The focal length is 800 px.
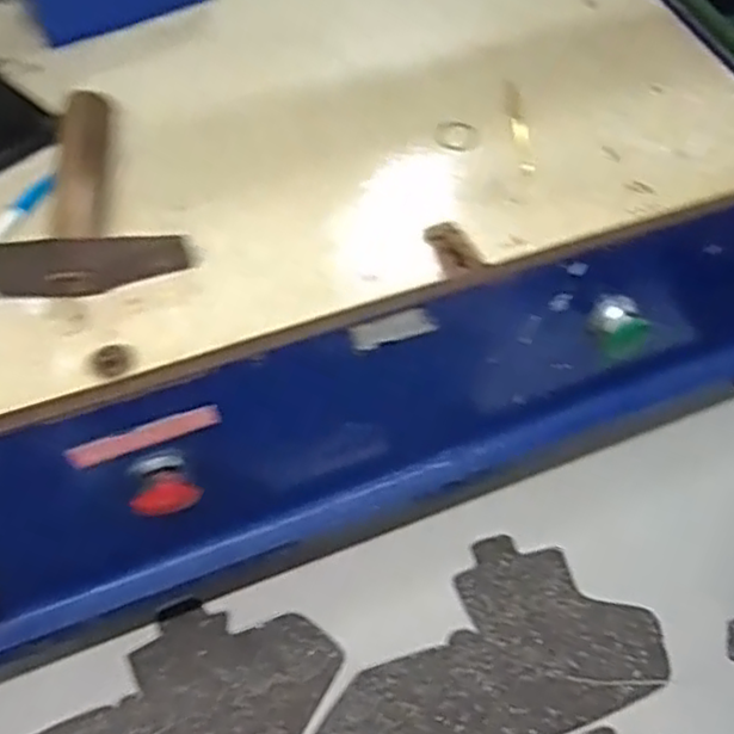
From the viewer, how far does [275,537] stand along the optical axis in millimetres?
612

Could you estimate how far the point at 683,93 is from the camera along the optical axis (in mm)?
601

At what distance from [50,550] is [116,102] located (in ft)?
1.02

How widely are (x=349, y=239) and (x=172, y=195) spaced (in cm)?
12.2

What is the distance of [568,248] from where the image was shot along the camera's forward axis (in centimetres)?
50.6

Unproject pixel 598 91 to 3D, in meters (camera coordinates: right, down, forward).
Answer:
(0.177, -0.207, 0.612)

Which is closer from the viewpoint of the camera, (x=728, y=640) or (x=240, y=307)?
(x=240, y=307)

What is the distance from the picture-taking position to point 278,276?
0.51 meters

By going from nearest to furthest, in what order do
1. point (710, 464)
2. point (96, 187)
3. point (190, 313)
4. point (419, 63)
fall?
point (190, 313) < point (96, 187) < point (419, 63) < point (710, 464)

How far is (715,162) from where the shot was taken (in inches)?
21.78

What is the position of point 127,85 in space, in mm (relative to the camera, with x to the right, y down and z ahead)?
(-165, -196, 619)

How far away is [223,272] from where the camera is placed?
51.3 cm

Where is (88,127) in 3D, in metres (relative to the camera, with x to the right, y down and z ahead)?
(-0.180, -0.155, 0.578)

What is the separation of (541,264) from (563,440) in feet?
0.71

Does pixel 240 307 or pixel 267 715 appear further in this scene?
pixel 267 715

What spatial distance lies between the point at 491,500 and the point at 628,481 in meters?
0.15

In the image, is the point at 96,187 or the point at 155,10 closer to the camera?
the point at 96,187

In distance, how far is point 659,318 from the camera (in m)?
0.59

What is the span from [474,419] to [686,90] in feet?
0.97

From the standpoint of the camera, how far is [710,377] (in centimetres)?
67.5

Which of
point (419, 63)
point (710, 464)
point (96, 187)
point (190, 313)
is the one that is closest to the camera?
point (190, 313)

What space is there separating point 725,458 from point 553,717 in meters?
0.32

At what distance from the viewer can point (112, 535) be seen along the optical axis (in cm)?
56.7
